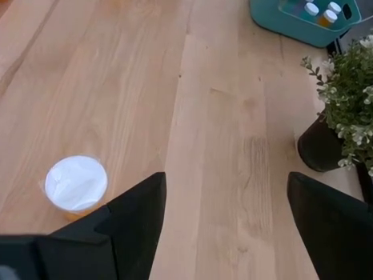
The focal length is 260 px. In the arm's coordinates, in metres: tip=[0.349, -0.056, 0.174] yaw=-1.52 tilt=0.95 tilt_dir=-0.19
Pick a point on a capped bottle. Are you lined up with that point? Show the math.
Capped bottle: at (76, 184)
Going straight down, the gripper lands at: (154, 246)
Gap right in the image: about -0.074 m
Gap up in the image: about 0.033 m
Image right, in the arm's axes = (cos(yaw), sin(yaw)) = (cos(-1.52), sin(-1.52)) = (0.051, -0.999)
Image up, in the arm's axes = (-sin(yaw), cos(yaw)) = (0.999, 0.051)
Move = gap right * image right + gap up * image up = -0.074 * (0.051, -0.999) + 0.033 * (0.999, 0.051) = (0.029, 0.076) m
Goal = tip + move = (0.349, -0.056) + (0.029, 0.076) = (0.378, 0.020) m
Length of the move = sqrt(0.029^2 + 0.076^2) = 0.081 m
Lined up (within 0.02 m)? 0.081 >= 0.02, so no
